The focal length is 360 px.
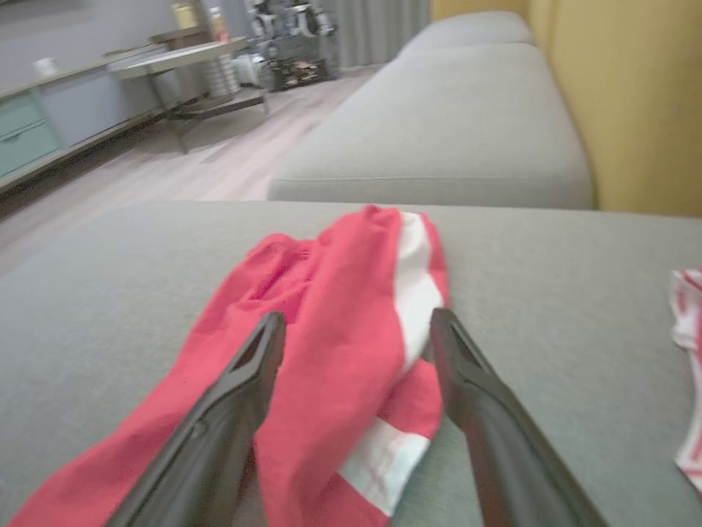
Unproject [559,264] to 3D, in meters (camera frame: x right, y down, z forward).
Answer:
(0.171, 0.001, 0.295)

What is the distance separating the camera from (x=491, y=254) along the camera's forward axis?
0.32 m

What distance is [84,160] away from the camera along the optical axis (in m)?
2.37

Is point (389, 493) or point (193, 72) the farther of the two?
point (193, 72)

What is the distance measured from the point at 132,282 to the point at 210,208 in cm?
17.7

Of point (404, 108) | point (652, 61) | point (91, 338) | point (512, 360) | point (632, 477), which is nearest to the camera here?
point (632, 477)

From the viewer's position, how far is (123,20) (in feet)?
8.55

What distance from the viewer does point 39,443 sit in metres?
0.24

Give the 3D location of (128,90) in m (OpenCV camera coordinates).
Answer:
(-1.400, -1.086, 2.327)

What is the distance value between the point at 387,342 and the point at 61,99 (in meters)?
2.52

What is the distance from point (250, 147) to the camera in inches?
78.15

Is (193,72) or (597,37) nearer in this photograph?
(597,37)

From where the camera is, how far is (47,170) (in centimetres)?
233.0

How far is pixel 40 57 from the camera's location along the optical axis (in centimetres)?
211.4

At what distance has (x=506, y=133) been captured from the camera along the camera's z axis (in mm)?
616

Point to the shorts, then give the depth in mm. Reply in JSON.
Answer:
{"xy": [338, 308], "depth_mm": 220}

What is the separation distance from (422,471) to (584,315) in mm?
159

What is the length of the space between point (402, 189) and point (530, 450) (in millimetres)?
558
